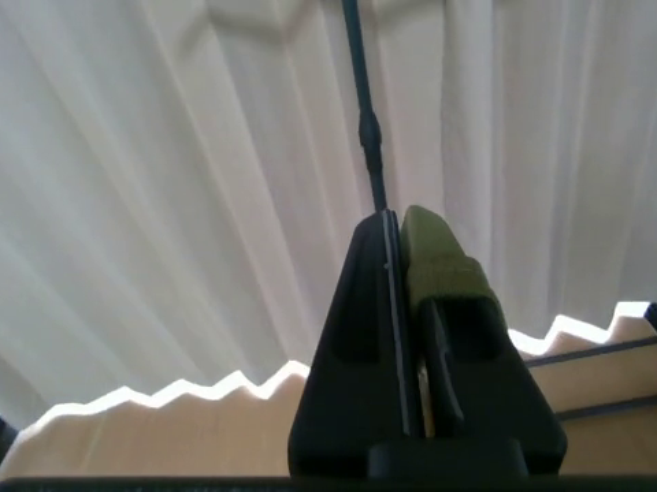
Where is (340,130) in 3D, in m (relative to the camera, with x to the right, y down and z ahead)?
(0.023, -0.220, 0.858)

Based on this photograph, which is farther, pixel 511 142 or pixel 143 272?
pixel 143 272

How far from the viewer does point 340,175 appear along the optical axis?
94.0 cm

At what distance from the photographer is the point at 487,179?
0.874m

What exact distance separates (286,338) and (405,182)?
594 mm

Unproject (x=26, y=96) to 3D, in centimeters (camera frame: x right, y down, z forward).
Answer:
(-53.7, -26.8, 84.9)

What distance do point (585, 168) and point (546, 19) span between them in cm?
36.7

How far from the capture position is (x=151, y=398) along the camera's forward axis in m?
1.484

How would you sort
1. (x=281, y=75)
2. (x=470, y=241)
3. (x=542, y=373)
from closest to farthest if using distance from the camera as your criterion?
(x=281, y=75) → (x=470, y=241) → (x=542, y=373)

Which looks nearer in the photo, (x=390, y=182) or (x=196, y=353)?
(x=390, y=182)

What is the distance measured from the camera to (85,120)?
86.7 centimetres

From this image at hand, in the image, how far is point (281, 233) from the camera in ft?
3.304

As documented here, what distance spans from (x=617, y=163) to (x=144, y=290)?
3.759 ft

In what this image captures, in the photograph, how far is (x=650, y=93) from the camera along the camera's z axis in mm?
820

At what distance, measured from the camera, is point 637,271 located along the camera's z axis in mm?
1156

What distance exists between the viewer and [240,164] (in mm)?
925

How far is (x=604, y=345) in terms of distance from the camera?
4.029 ft

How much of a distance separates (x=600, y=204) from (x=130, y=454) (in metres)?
1.446

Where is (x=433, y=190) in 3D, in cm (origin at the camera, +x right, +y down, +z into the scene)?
(23.8, -12.6, 101.0)

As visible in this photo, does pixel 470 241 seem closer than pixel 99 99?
No

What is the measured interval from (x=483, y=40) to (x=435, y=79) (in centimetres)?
14.8

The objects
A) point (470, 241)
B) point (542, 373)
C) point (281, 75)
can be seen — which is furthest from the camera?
point (542, 373)

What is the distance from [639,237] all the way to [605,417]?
467mm
